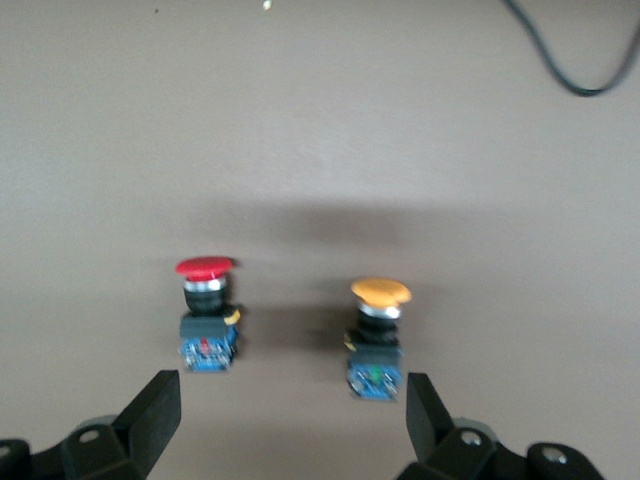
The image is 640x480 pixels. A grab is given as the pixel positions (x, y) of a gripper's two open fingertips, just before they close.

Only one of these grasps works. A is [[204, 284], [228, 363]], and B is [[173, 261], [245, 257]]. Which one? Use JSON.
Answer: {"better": "B", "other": "finger_hits_object"}

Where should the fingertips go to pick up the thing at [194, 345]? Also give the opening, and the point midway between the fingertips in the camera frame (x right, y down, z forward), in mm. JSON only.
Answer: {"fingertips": [[177, 310], [253, 305]], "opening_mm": 59, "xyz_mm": [-80, 50, 289]}

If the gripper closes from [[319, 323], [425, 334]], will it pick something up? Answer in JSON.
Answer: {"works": true}

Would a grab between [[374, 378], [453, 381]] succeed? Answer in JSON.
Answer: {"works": false, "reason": "finger_hits_object"}

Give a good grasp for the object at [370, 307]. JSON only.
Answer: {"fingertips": [[332, 328], [412, 336]]}

